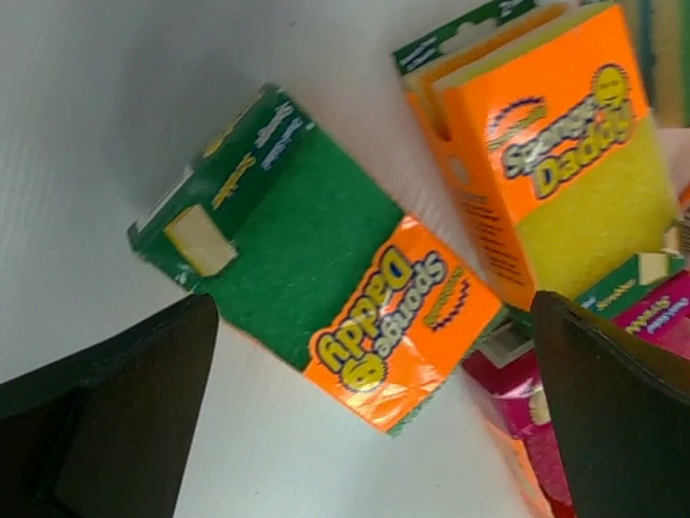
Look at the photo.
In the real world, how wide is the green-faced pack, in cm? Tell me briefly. About 6.7 cm across.
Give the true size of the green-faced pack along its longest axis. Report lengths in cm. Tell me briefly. Estimated 12.1 cm.
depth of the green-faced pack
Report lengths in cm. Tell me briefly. 19.4 cm, roughly.
